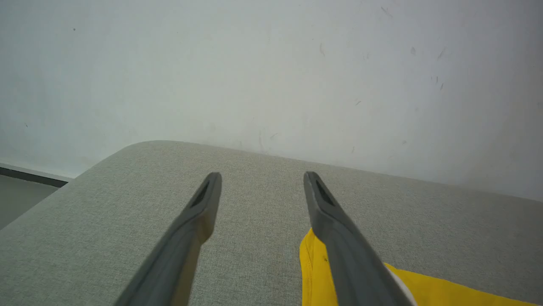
Measured in 3D, the distance from the spot at pixel (231, 145) to the spot at pixel (48, 124) is 0.66 meters.
Measured in 3D, the distance from the spot at pixel (61, 62) to the spot at pixel (86, 242) is 0.63 meters.
Measured in 3D, the distance from the spot at pixel (449, 225) to the spot at pixel (352, 117) is 0.32 meters.
Out of the spot at pixel (48, 124) and the spot at pixel (352, 117), the one further from the camera is the spot at pixel (48, 124).
The spot at pixel (61, 62) appears at a camera distance of 0.57 meters.
From where the picture was taken, the spot at pixel (231, 145) is about 0.63 meters away.
The spot at pixel (86, 242) has a depth from the camera of 0.23 meters.
Seen from the camera, of the spot at pixel (449, 225) and the spot at pixel (75, 144) the further one is the spot at pixel (75, 144).
